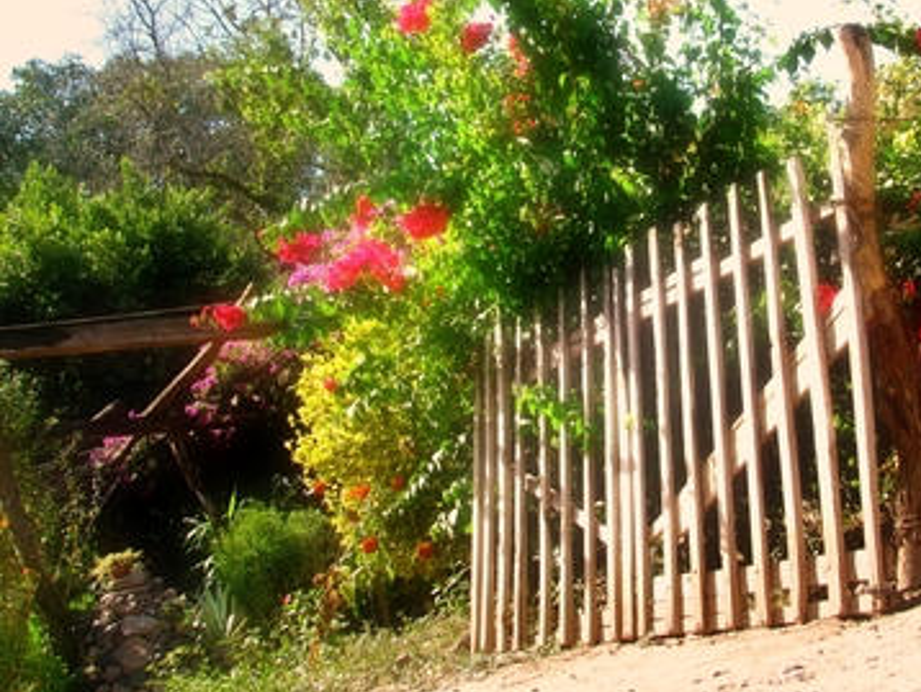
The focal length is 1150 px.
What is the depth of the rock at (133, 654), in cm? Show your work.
Endpoints: (112, 654), (153, 654)
Actual span ≈ 26.0 cm
Span in pixels = 153 - 112 = 41 px
Depth = focal length × actual span / span in pixels = 1150 × 26.0 / 41 = 729.3 cm
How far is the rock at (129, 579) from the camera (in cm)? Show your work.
Endpoints: (105, 588), (142, 565)
Actual span ≈ 30.6 cm
Span in pixels = √((142 - 105)² + (588 - 565)²) = 44 px
Depth = focal length × actual span / span in pixels = 1150 × 30.6 / 44 = 799.8 cm
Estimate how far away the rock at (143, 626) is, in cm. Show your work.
Endpoints: (119, 626), (161, 624)
Actual span ≈ 27.6 cm
Span in pixels = √((161 - 119)² + (626 - 624)²) = 42 px
Depth = focal length × actual span / span in pixels = 1150 × 27.6 / 42 = 755.7 cm
